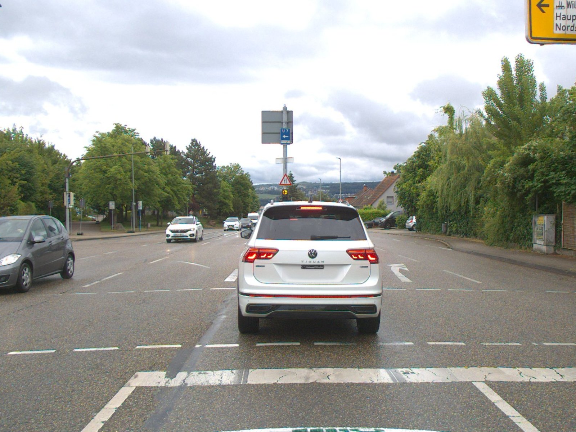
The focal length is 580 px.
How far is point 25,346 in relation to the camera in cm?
713

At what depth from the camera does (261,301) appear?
6.71 meters

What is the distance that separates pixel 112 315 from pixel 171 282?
4506mm

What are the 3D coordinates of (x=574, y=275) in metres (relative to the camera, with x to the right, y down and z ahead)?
(7.67, 1.54, 15.36)

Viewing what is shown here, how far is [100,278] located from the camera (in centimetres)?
1496

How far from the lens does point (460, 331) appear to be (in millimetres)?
7617

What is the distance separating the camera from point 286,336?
21.7ft

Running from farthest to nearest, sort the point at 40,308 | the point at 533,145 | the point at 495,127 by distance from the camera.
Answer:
the point at 495,127 > the point at 533,145 > the point at 40,308

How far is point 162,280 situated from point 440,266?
319 inches

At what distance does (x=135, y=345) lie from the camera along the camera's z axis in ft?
23.3

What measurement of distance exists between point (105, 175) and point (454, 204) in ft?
128

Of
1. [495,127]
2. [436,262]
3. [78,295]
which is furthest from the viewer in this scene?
[495,127]

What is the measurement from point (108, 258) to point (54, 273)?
792 cm

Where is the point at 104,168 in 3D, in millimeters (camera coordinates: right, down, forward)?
(-18593, -4581, 59682)

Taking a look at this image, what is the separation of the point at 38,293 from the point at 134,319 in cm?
475

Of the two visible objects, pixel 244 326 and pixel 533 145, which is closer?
pixel 244 326

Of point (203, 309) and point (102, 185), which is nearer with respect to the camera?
point (203, 309)

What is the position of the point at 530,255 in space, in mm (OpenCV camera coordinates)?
(8773, 1355, 20801)

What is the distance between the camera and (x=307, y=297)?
6.61m

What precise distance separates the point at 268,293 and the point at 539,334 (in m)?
3.62

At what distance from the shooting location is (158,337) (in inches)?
289

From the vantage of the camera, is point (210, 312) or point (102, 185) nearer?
point (210, 312)

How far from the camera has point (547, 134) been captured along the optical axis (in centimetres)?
2388
